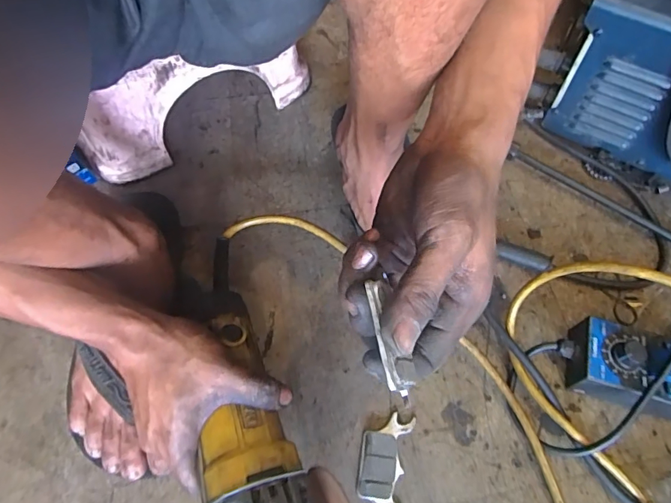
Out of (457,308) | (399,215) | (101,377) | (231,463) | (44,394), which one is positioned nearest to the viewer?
(457,308)

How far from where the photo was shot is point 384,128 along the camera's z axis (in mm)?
351

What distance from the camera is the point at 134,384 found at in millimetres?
328

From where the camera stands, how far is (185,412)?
1.030 ft

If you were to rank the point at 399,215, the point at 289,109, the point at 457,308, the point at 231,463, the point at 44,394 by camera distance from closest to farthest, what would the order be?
the point at 457,308 < the point at 399,215 < the point at 231,463 < the point at 44,394 < the point at 289,109

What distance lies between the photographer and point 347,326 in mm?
448

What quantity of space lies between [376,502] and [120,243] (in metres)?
0.29

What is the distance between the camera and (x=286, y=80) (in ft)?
1.88

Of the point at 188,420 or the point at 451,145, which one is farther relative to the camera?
the point at 188,420

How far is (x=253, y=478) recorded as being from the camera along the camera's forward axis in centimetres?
29.9

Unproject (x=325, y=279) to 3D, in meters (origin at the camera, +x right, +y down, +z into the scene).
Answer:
(-0.009, 0.028, 0.472)

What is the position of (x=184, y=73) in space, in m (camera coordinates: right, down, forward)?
(-0.155, -0.185, 0.473)

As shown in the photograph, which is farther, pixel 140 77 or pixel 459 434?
pixel 140 77

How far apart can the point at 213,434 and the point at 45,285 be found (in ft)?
0.48

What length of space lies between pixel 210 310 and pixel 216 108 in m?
0.32

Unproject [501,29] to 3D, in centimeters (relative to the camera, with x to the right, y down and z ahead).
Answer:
(10.2, -13.6, 26.7)

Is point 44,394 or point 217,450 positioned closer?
point 217,450

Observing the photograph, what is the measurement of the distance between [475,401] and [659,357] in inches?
6.43

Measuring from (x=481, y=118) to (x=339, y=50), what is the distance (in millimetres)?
455

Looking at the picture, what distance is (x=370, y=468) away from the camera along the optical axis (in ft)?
1.27

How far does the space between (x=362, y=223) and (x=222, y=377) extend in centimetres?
19.0

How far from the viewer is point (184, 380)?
314 mm

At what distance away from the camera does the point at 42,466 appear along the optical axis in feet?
1.32
